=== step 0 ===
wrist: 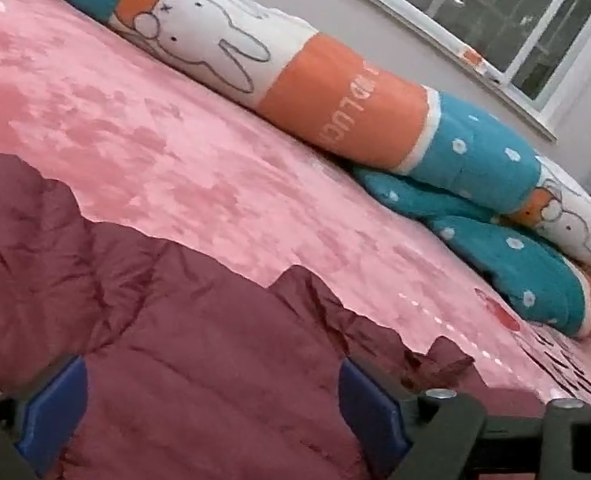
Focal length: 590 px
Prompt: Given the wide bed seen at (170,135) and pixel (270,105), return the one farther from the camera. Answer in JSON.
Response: {"value": "pixel (270,105)"}

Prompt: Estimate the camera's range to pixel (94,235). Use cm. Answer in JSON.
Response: {"value_cm": 29}

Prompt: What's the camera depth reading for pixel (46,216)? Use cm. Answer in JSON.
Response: {"value_cm": 26}

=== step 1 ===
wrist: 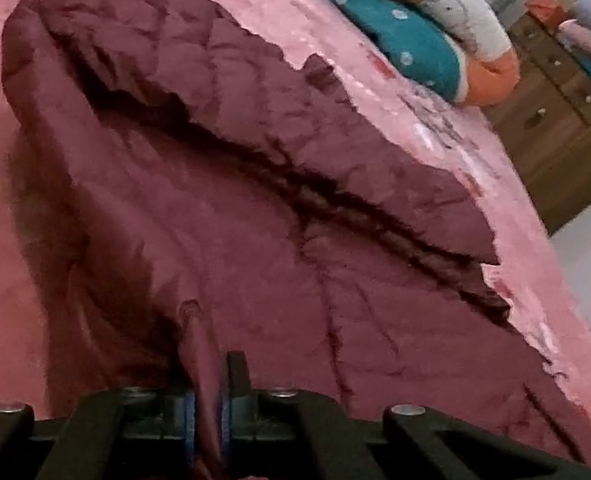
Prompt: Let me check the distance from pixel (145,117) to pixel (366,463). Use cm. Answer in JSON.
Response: {"value_cm": 24}

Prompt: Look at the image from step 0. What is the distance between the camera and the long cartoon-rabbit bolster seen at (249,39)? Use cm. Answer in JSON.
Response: {"value_cm": 86}

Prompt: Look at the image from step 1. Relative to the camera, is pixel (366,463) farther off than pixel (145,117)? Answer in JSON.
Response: {"value": false}

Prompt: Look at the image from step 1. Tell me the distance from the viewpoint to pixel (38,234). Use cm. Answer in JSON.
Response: {"value_cm": 25}

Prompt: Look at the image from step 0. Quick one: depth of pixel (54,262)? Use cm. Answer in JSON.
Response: {"value_cm": 25}

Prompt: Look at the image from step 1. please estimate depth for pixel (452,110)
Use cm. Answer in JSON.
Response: {"value_cm": 110}

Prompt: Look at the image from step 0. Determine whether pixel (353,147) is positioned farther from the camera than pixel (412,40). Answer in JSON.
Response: {"value": false}

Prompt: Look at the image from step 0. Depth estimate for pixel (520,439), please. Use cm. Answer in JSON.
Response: {"value_cm": 9}

